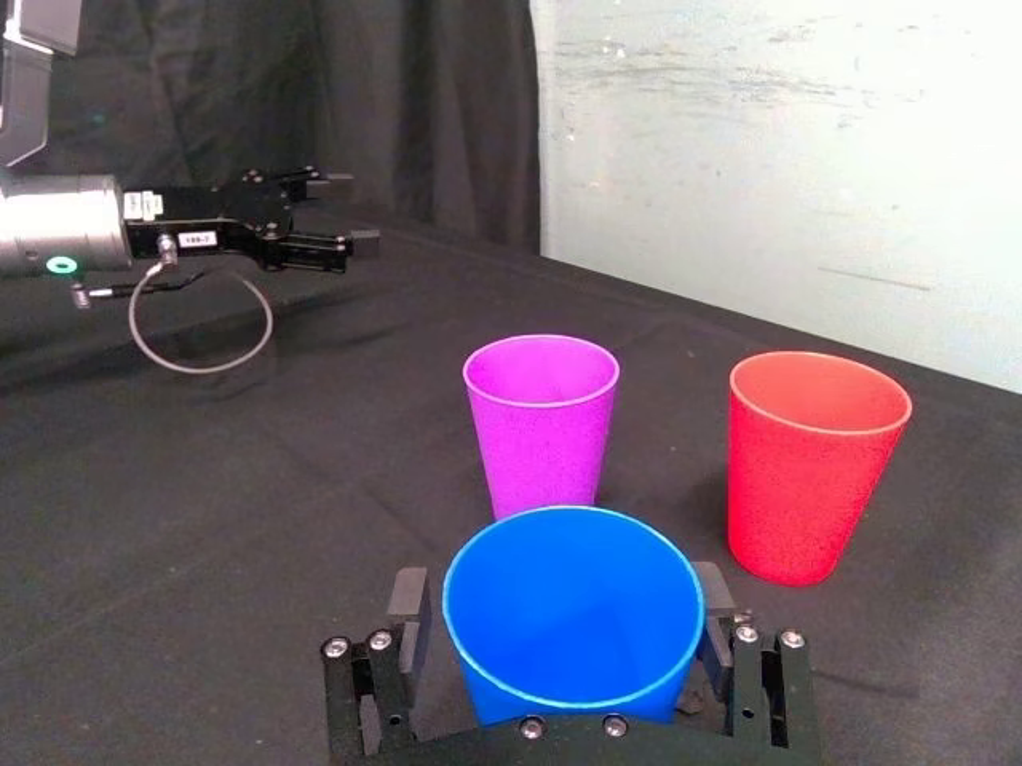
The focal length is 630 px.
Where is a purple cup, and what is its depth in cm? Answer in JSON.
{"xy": [540, 390], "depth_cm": 29.5}
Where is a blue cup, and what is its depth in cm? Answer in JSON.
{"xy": [572, 605], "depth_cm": 18.6}
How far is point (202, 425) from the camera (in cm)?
38.2
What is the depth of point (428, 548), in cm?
28.5
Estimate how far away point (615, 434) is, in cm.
36.2
